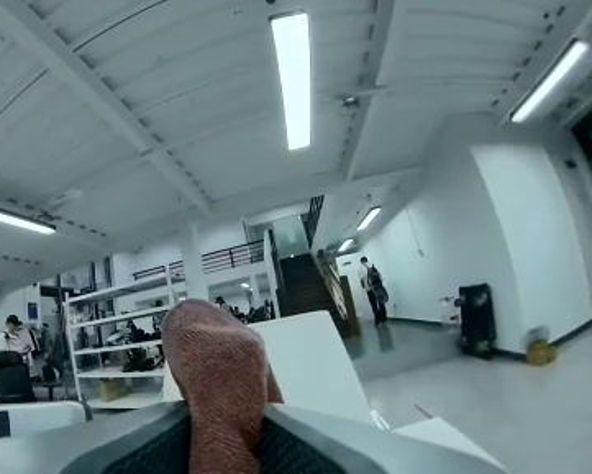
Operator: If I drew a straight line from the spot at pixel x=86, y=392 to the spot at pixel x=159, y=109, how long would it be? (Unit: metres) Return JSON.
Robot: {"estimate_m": 4.60}
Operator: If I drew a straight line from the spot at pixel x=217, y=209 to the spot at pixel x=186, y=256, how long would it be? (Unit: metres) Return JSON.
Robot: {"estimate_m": 0.86}
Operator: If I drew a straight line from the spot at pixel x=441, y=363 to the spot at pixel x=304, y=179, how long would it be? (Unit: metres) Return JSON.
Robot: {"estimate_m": 3.07}
